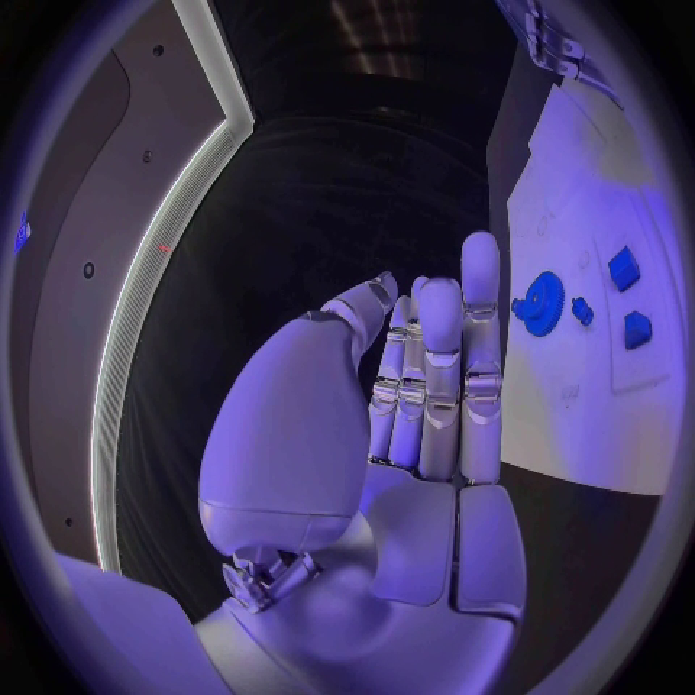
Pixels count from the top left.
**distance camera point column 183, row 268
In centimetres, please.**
84.6cm.

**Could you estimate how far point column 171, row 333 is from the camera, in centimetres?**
77.2cm.

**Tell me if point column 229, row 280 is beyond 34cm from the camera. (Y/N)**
Y.

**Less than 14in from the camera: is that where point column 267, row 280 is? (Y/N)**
N.

